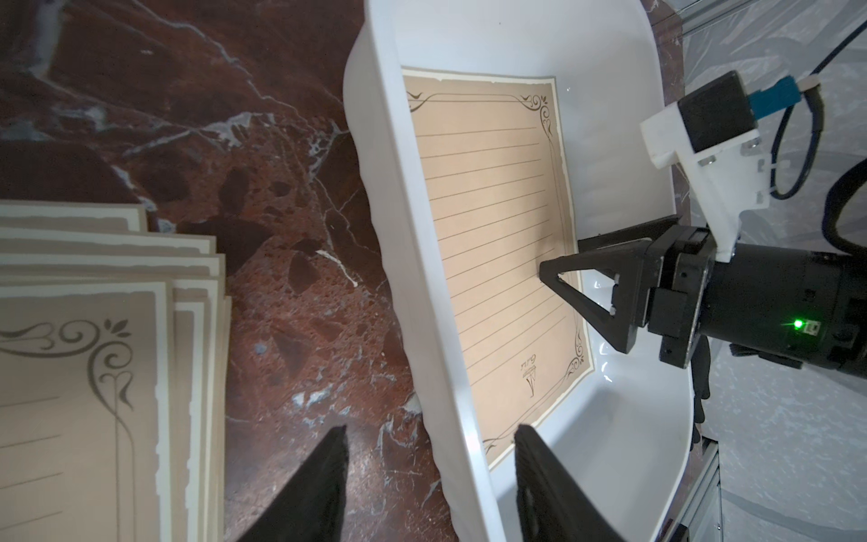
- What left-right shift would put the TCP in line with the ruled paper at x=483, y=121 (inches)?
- right: 1.4in
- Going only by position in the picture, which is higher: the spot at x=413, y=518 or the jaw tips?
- the jaw tips
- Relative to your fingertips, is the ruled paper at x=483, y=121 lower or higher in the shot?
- higher
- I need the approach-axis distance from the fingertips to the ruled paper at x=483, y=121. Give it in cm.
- 17.2cm
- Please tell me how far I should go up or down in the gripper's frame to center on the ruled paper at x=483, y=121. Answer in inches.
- up: 3.1in
